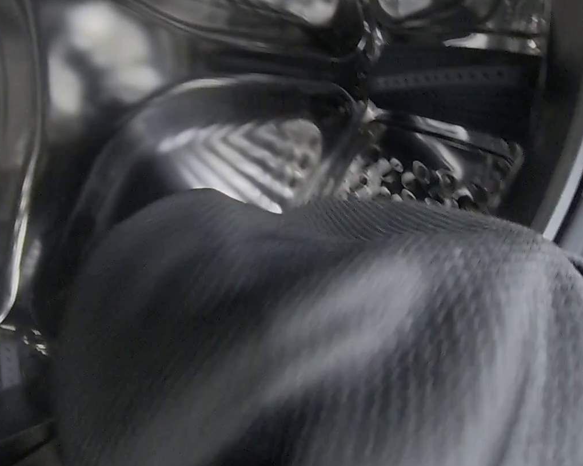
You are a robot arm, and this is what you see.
i need the depth for the spot at (293, 55)
A: 12.5 centimetres
B: 23.6 centimetres
C: 6.6 centimetres
D: 44.7 centimetres
Answer: B
i need the depth for the spot at (76, 103)
A: 65.4 centimetres
B: 39.8 centimetres
C: 14.7 centimetres
D: 24.2 centimetres
Answer: C
i need the depth for the spot at (337, 5)
A: 24.9 centimetres
B: 37.5 centimetres
Answer: A
i need the depth for the spot at (350, 172)
A: 15.5 centimetres
B: 30.8 centimetres
Answer: B
